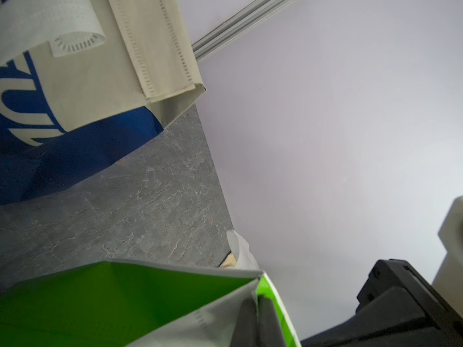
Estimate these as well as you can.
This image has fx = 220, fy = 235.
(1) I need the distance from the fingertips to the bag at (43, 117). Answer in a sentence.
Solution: Right now, the bag at (43, 117) is 6.1 inches from the gripper tips.
